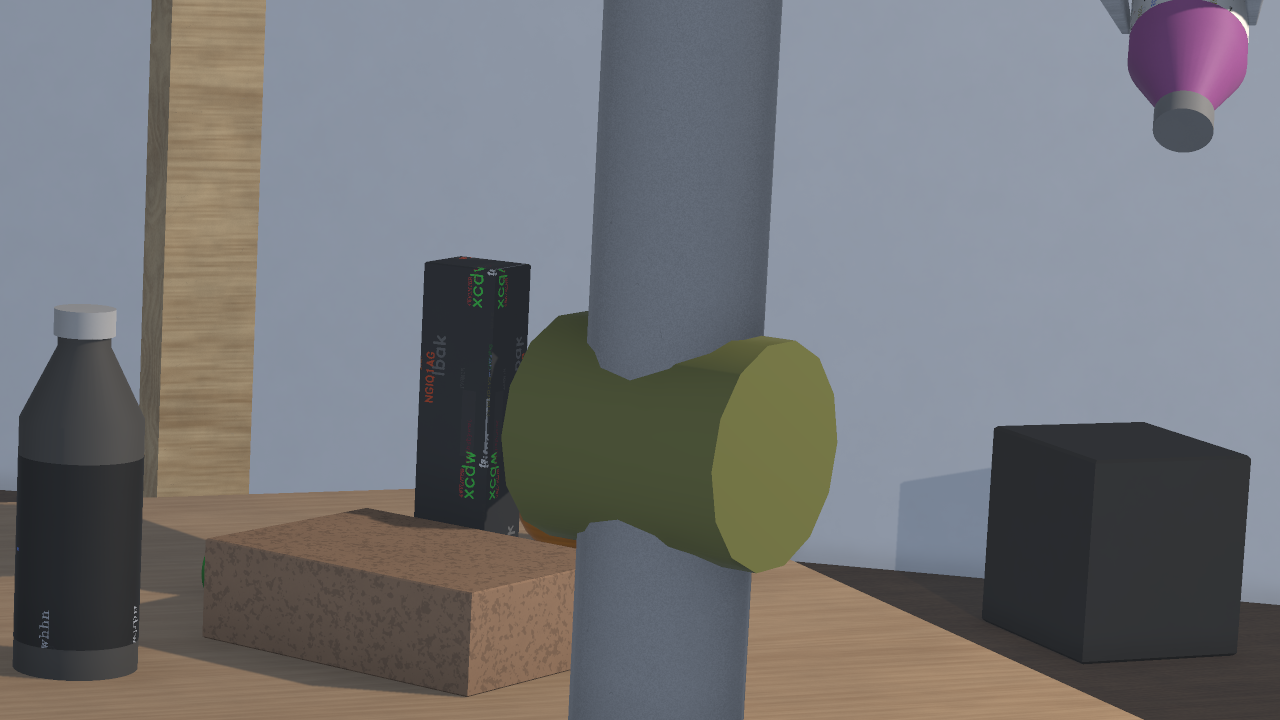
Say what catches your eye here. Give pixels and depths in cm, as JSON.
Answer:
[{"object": "box", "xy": [395, 599], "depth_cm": 188.8}]

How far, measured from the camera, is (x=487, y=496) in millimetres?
2039

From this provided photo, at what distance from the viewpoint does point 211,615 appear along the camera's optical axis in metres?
1.961

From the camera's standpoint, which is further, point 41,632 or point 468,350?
point 468,350

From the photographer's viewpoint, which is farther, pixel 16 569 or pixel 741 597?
pixel 16 569

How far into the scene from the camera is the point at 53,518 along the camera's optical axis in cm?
185.0

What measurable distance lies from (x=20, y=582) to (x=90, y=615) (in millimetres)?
40

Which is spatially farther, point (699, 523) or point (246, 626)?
point (246, 626)

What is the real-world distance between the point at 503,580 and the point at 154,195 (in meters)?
2.147

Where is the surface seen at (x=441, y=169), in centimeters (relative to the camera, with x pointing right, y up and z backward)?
(-28.9, 27.7, -560.8)

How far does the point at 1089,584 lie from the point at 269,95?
146.9 centimetres

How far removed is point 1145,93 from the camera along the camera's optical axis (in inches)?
76.31

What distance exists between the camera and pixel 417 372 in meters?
5.657

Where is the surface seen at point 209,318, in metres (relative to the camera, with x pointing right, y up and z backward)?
(-0.445, 0.043, -3.981)

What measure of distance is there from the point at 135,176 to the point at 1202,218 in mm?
1567

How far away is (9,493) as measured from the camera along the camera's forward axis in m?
5.792

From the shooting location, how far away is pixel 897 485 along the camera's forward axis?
217.83 inches

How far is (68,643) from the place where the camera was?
6.097 ft
